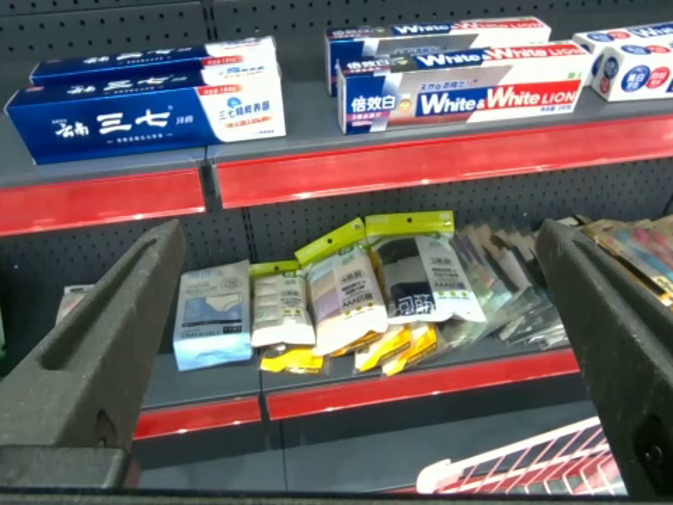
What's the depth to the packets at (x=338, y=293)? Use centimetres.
77.5
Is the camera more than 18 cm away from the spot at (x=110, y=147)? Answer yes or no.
Yes.
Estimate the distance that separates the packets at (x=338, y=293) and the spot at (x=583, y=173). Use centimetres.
53.9
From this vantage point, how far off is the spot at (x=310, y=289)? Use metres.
0.822
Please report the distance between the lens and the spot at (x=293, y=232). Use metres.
0.871
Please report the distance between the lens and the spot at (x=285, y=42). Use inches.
24.4
